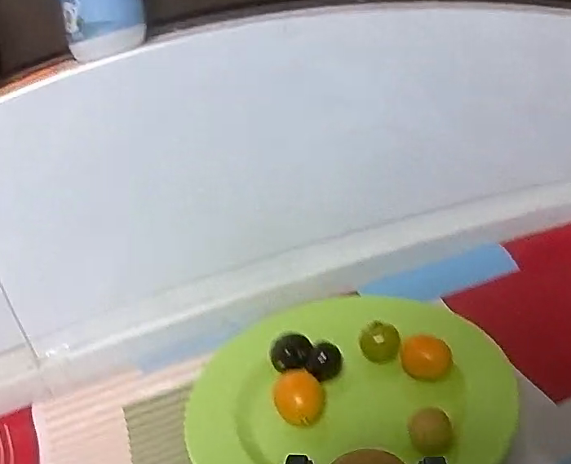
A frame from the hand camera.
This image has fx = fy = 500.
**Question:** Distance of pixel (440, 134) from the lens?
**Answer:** 0.417 m

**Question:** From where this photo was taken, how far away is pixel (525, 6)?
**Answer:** 0.433 m

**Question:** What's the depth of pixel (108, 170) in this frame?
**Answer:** 0.344 m

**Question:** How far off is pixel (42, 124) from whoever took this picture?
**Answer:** 0.315 m

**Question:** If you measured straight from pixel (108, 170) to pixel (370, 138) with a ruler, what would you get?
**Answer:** 0.203 m

